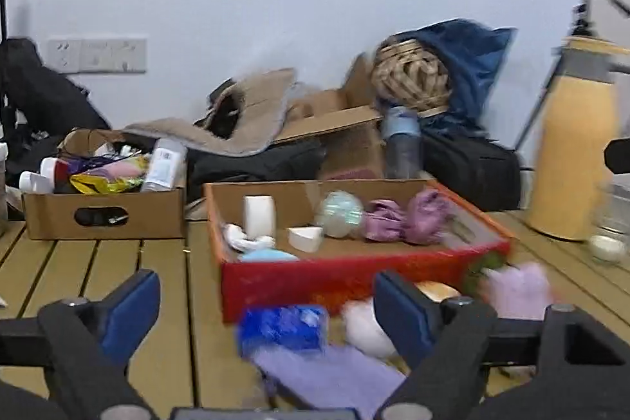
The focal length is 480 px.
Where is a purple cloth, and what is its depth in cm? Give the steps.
Position in the image: (381, 225)
Edges: (383, 199), (383, 241)
Size in pixels = 241 - 199 = 42 px
Real size ≈ 5.8 cm
Distance = focal length · real size / size in pixels = 480 · 5.8 / 42 = 66.3 cm
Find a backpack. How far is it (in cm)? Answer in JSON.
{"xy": [478, 170], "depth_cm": 74.4}
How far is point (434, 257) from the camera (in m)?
0.452
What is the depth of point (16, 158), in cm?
77.3
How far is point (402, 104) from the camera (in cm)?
112.2
